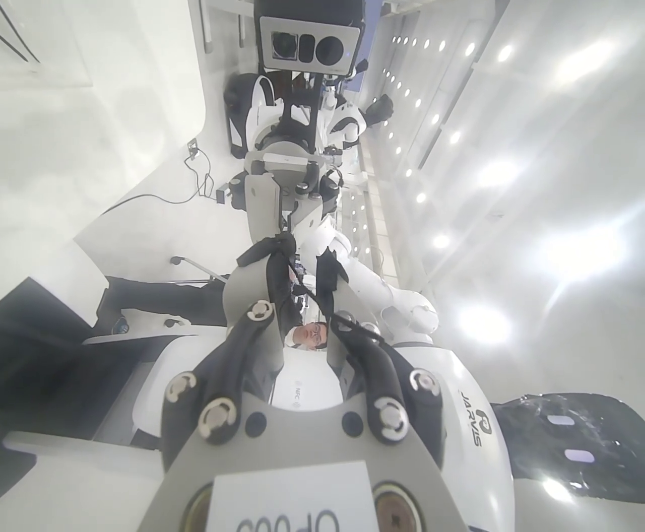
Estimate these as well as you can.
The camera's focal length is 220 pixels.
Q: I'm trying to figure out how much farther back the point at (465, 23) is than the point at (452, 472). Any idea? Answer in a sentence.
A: Behind the point at (452, 472), at a greater camera distance, sits the point at (465, 23), by 163.5 inches.
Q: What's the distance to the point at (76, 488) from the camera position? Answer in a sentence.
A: The camera sees the point at (76, 488) at a depth of 14.6 inches.
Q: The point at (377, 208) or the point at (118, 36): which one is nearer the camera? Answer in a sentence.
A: Of the two, the point at (377, 208) and the point at (118, 36), the one nearest the camera is the point at (118, 36).
